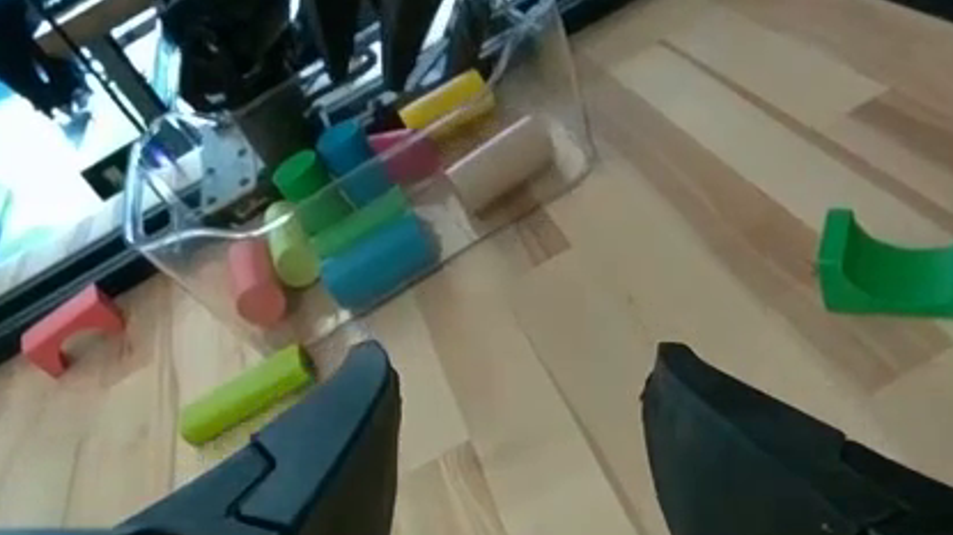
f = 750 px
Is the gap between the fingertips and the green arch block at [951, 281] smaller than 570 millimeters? Yes.
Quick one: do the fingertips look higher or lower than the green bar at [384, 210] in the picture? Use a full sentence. In the picture, the fingertips appear lower than the green bar at [384, 210].
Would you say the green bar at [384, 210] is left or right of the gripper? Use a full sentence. With respect to the fingers, the green bar at [384, 210] is located on the left.
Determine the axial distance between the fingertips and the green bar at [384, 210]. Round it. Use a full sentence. The approach-axis offset between the TCP and the green bar at [384, 210] is 29 centimeters.
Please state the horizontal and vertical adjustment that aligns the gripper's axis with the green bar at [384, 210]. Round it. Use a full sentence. Aligning the claw with the green bar at [384, 210] in gripper coordinates takes 5 centimeters to the left and 6 centimeters down.
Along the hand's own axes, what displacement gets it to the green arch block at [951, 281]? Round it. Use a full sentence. Measured from the fingertips in the gripper's own frame, the green arch block at [951, 281] lies 17 centimeters to the right, 4 centimeters down and 15 centimeters forward.
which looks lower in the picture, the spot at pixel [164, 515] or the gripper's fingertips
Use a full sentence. In the picture, the spot at pixel [164, 515] appears lower than the gripper's fingertips.
